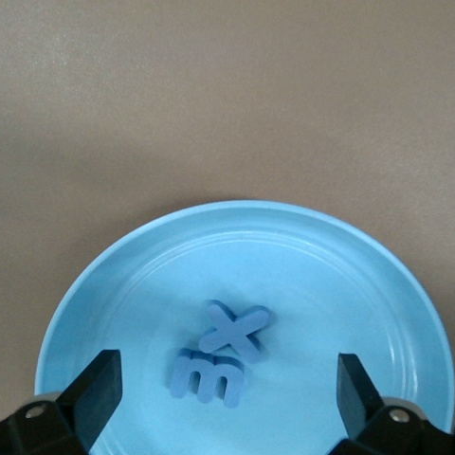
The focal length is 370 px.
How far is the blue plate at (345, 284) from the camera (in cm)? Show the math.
Real size ≈ 17.8 cm
Edge pixels: (48, 327), (443, 327)
Apparent size = 443 − 48 = 395 px
Distance from the camera = focal length × real size ÷ apparent size = 370 × 17.8 ÷ 395 = 16.7 cm
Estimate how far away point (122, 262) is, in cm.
16.7
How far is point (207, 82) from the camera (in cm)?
17.5
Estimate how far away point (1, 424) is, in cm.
10.6
